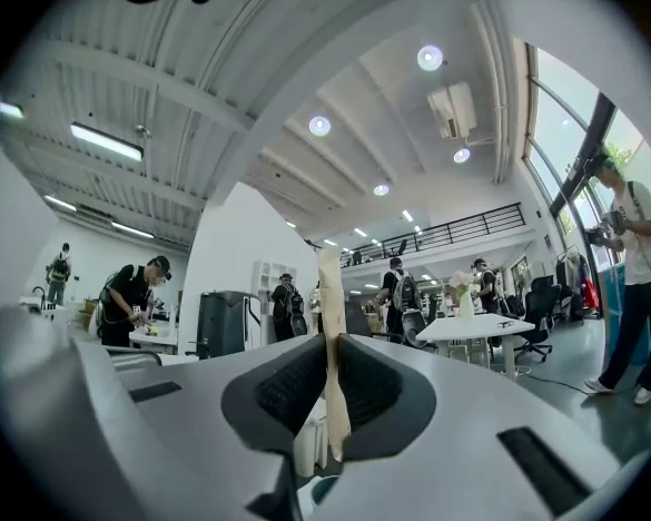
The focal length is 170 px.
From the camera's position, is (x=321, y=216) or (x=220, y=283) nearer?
(x=220, y=283)

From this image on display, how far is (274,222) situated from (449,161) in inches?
240.40

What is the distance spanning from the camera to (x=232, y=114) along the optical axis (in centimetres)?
111.8

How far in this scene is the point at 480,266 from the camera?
2.313 meters

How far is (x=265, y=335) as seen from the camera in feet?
9.196

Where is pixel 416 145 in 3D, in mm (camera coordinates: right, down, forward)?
(2848, -3634, 4207)

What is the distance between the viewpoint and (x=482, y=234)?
12.475ft

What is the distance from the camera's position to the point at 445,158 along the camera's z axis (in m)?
4.366

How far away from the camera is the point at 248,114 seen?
48.24 inches

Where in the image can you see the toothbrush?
(329, 305)

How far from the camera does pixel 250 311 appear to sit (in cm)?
204.6

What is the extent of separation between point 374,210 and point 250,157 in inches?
229.01

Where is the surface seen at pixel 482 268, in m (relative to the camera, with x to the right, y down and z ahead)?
(2.731, 0.174, 2.259)

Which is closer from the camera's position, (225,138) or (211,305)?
(225,138)

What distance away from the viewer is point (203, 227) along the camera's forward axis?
2.207 metres

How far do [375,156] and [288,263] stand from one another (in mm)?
4377

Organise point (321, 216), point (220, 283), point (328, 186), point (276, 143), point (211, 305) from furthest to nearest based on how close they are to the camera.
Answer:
point (321, 216) > point (328, 186) > point (276, 143) > point (220, 283) > point (211, 305)

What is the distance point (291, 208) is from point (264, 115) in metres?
6.915
